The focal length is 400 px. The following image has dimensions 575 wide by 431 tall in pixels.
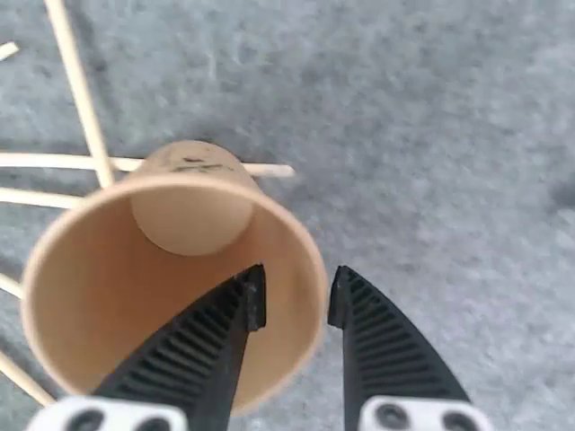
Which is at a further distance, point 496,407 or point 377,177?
point 496,407

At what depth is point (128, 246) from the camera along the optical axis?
0.550 feet

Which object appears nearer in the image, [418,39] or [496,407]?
[418,39]

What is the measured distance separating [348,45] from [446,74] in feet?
0.158

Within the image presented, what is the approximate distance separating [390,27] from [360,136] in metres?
0.049

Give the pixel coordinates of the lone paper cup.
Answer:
[108, 297]

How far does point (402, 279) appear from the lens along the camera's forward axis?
0.682 feet

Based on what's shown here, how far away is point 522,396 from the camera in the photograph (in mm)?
234

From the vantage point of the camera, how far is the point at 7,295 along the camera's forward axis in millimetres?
187

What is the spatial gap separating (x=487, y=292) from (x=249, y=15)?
18.0 centimetres

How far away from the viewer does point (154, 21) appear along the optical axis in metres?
0.169

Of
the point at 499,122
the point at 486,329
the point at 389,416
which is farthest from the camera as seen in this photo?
the point at 486,329

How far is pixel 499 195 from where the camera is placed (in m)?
0.205

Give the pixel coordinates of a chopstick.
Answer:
(82, 82)

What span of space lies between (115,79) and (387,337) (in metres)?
0.151

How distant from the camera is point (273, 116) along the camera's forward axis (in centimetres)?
18.2

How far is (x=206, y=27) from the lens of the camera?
17.1cm

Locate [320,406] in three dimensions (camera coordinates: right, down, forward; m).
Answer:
(0.013, 0.103, 0.219)

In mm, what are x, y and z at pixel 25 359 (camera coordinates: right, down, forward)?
(-131, 69, 195)
